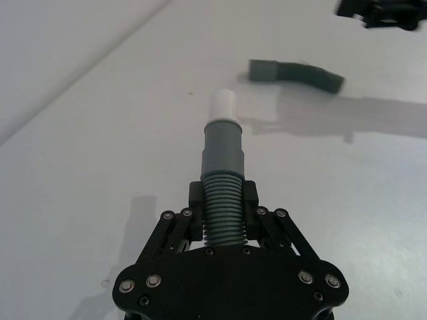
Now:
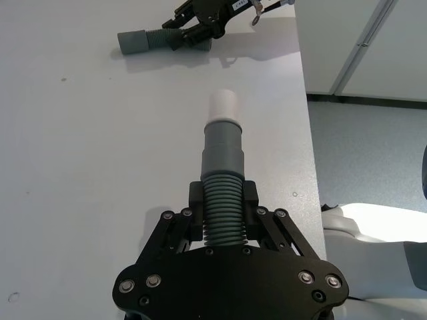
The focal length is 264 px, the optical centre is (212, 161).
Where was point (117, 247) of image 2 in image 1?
hidden
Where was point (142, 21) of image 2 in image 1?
[275, 45]
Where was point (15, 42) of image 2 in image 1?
[161, 52]
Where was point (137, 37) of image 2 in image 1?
[267, 67]
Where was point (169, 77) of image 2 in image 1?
[289, 112]
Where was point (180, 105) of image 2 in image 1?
[293, 147]
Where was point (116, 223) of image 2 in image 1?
hidden
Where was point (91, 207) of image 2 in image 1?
hidden
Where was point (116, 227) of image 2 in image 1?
hidden
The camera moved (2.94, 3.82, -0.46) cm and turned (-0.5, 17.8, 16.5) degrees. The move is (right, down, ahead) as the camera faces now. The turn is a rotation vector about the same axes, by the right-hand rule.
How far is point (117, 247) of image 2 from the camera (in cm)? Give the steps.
Match in image 1: hidden, so can't triangulate
Depth ~ 21.3 cm
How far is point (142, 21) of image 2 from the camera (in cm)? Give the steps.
Match in image 1: (275, 45)
Lens distortion: small
Corrected for the turn = (275, 45) rotated by (0.5, -17.8, -16.5) degrees = (157, 42)
Parallax in y = 42 - 21 = 21 px
Pixels from centre = 42 - 161 = -119 px
Depth = (focal length * move down - pixels from centre * move ahead) / parallax = (264 * 3.82 - (-119) * (-0.46)) / 21 = (1008.48 - 54.74) / 21 = 953.74 / 21 = 45.4 cm
